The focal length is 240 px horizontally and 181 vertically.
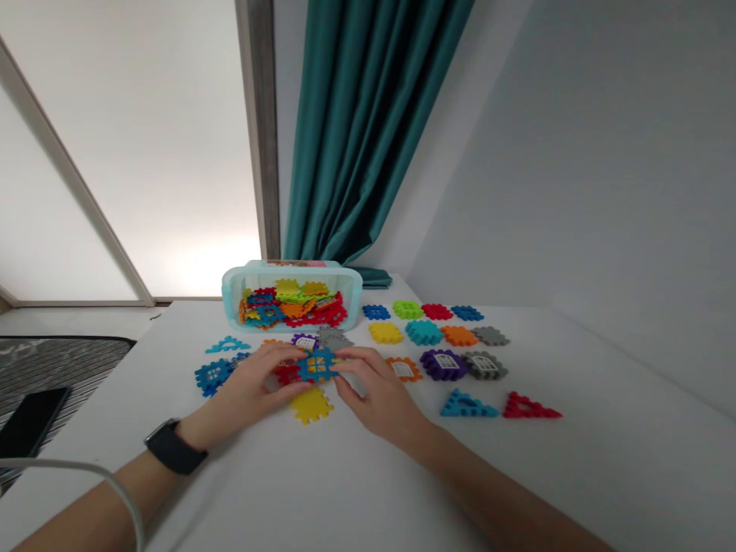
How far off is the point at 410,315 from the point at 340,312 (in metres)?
0.159

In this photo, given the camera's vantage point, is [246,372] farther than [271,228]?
No

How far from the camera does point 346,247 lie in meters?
0.962

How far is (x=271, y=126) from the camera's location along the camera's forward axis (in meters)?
0.719

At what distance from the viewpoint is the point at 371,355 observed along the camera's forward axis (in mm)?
301

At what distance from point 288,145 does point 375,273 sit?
0.811m

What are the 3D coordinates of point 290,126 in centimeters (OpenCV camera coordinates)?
(-25.2, -66.0, 75.1)

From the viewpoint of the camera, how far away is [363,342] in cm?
47.1

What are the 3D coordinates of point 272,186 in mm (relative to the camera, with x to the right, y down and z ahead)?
(-359, -457, 851)

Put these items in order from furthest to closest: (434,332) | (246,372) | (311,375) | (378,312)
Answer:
(378,312)
(434,332)
(311,375)
(246,372)

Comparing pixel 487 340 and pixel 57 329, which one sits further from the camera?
pixel 57 329

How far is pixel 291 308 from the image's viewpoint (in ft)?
1.595

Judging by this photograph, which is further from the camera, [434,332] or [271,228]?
[271,228]

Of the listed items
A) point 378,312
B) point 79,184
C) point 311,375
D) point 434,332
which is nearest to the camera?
point 311,375

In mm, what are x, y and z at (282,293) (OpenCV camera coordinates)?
(-180, 49, 486)

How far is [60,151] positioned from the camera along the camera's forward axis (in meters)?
0.586

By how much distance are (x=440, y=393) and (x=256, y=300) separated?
37.4 centimetres

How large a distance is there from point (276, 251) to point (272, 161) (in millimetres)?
473

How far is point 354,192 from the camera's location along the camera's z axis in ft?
2.816

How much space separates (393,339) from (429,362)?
0.234 feet

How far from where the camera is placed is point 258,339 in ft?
1.354

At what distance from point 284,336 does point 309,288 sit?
0.142 meters

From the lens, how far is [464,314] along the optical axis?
2.019 ft
